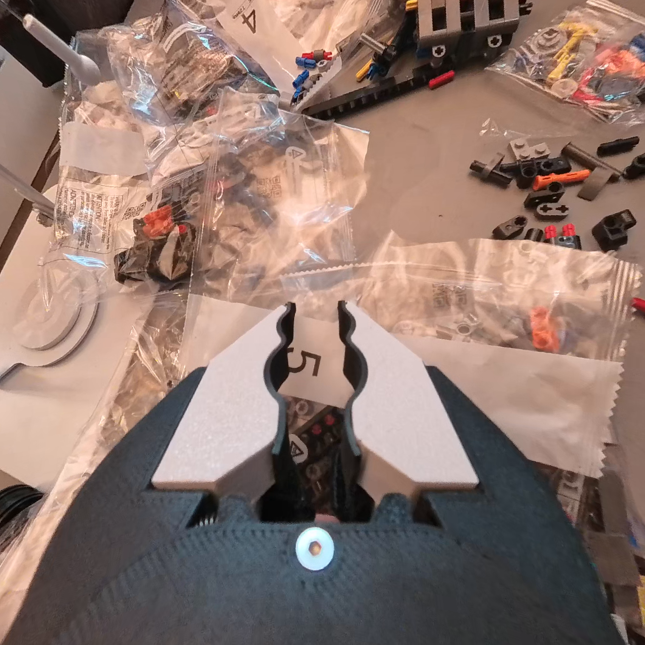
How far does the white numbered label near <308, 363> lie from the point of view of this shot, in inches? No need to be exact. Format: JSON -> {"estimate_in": 6}
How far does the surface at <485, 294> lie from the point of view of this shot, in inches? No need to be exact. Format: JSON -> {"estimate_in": 5}
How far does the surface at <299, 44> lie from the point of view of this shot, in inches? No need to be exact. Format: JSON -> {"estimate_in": 10}
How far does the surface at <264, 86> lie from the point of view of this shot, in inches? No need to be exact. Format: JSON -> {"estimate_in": 9}
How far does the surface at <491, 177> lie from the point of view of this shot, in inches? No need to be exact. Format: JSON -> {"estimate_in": 7}
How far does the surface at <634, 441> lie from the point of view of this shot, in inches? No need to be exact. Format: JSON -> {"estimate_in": 5}
